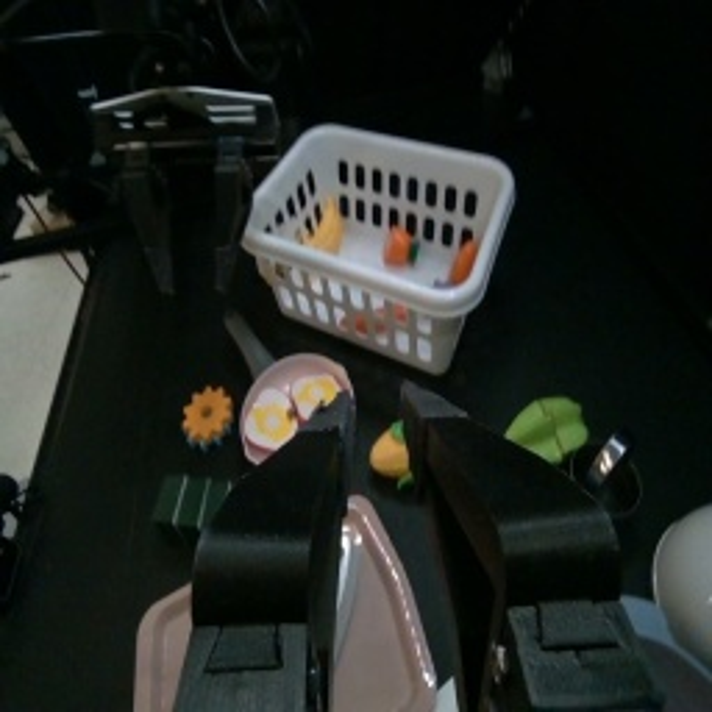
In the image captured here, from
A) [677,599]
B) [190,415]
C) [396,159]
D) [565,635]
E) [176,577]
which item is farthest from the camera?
[396,159]

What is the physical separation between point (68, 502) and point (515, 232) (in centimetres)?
62.9

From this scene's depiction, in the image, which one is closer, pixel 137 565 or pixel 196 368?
pixel 137 565

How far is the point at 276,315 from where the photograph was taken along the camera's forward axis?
593 millimetres

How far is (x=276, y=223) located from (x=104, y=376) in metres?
0.263

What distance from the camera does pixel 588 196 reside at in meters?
0.694

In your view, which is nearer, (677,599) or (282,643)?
(282,643)

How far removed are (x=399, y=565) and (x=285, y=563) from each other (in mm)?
335

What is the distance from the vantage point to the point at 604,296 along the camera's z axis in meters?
0.562

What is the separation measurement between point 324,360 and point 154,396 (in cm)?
21.1

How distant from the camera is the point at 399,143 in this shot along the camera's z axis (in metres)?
0.582

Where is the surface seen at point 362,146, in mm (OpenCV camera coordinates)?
(6, -215, 603)

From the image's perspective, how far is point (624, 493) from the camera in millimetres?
396

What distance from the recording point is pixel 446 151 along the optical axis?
1.831ft

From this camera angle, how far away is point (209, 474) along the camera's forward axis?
0.458m

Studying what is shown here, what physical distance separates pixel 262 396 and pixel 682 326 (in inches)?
19.73

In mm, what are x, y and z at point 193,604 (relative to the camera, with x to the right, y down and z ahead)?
(-27, 31, 71)

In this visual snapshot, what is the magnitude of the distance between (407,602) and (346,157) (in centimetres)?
45.6

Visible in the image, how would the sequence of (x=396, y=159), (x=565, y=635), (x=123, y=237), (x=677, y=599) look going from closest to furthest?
1. (x=565, y=635)
2. (x=677, y=599)
3. (x=396, y=159)
4. (x=123, y=237)

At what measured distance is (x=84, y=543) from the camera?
0.423m

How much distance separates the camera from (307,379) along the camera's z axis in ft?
1.608

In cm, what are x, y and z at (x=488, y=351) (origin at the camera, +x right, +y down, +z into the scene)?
(15.6, -0.2, 52.5)
